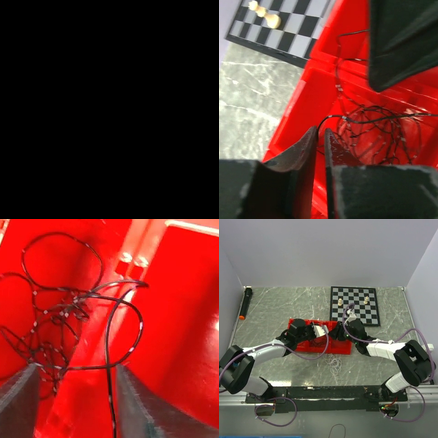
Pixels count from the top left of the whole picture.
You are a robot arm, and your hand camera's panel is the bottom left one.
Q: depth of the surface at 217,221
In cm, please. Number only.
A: 13.4
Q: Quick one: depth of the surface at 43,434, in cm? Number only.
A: 16.7
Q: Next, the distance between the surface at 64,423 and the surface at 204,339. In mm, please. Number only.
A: 106
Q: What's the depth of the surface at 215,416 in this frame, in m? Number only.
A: 0.194
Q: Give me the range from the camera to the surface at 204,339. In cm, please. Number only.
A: 20.5
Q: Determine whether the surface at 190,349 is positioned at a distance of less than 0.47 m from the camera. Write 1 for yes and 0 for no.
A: 1
